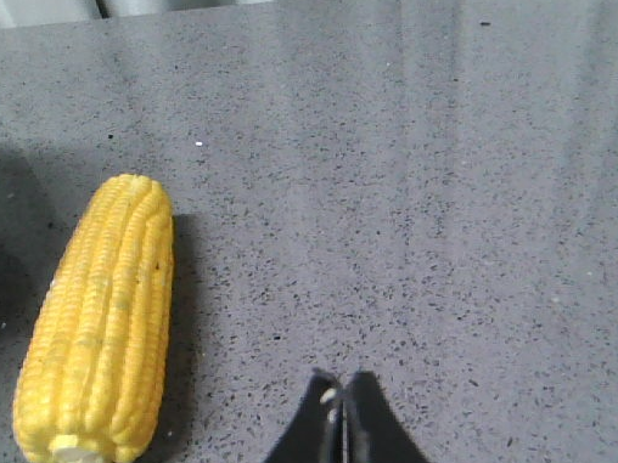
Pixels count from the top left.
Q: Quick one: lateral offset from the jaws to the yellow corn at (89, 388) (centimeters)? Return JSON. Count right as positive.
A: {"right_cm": -9}
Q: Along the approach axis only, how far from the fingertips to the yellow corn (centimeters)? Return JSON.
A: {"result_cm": 8}
